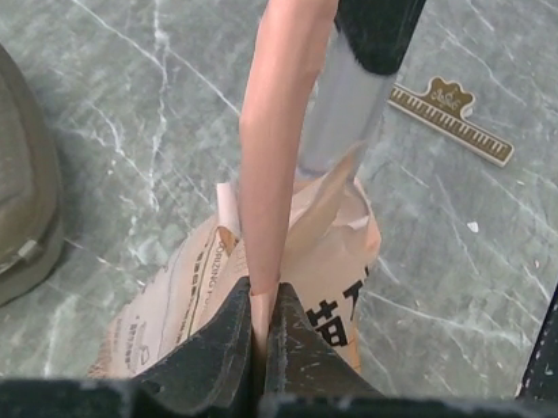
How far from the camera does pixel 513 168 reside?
449 millimetres

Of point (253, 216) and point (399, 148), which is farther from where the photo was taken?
point (399, 148)

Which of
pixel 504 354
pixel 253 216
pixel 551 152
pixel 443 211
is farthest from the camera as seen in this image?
pixel 551 152

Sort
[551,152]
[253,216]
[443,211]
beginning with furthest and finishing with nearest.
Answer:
[551,152], [443,211], [253,216]

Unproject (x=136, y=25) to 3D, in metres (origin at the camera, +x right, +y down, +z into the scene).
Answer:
(-0.149, -0.192, 0.565)

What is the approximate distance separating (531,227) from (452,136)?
10.4 centimetres

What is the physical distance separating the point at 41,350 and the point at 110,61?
11.60 inches

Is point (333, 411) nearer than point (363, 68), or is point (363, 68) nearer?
point (333, 411)

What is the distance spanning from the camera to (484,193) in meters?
0.436

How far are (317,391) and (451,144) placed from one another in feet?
1.395

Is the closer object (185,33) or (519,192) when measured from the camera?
(519,192)

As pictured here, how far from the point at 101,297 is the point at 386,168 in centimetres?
25.2

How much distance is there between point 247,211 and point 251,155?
1.2 centimetres

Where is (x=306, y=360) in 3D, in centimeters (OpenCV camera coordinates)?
(0.5, 2.6, 8.9)

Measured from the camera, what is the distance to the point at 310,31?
0.097 m

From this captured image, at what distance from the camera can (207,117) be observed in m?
0.492

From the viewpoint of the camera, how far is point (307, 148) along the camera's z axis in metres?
0.220

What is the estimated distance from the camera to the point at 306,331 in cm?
10.4

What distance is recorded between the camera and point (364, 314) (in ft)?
1.255

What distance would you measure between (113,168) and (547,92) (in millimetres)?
404

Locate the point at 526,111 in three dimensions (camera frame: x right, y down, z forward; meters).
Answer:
(0.227, -0.089, 0.484)

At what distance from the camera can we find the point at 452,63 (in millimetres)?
521

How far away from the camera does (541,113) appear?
48.3cm
